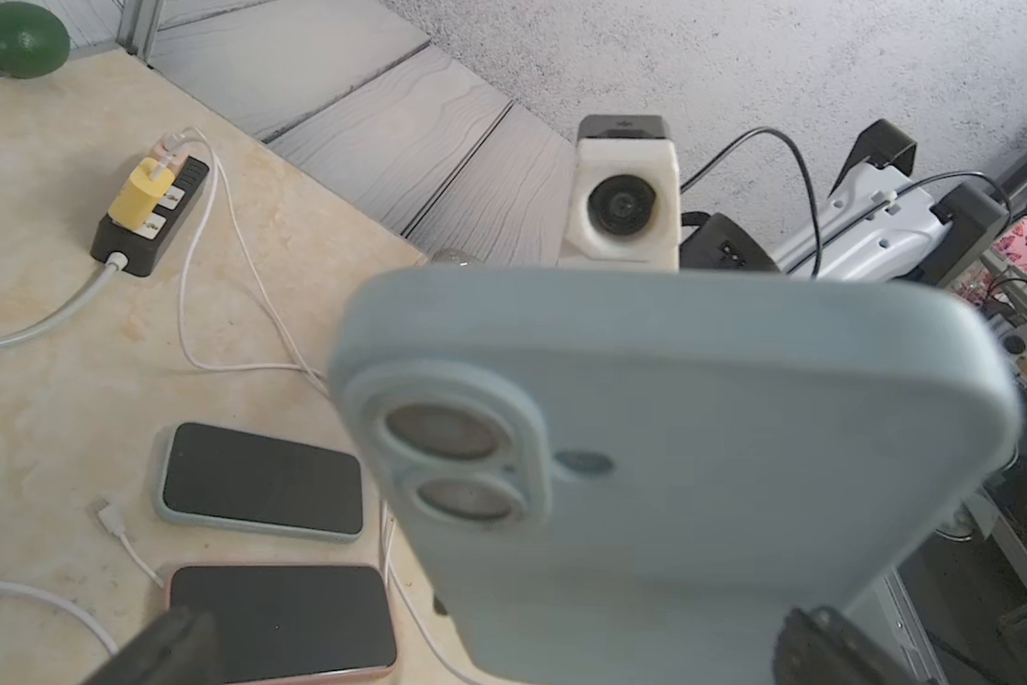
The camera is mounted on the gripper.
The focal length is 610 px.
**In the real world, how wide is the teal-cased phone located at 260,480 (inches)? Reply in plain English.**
Side to side, the width of the teal-cased phone located at 260,480 is about 2.6 inches.

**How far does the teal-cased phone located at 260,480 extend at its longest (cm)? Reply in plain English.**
Taking its longest dimension, the teal-cased phone located at 260,480 measures about 15.0 centimetres.

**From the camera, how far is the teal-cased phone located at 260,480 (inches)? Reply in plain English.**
Looking through the camera, the teal-cased phone located at 260,480 is about 17.4 inches away.

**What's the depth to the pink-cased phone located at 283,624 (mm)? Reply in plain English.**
The distance from the camera to the pink-cased phone located at 283,624 is 382 millimetres.

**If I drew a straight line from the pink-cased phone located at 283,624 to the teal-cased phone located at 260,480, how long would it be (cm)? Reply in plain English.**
The real-world distance between the pink-cased phone located at 283,624 and the teal-cased phone located at 260,480 is approximately 9.4 centimetres.

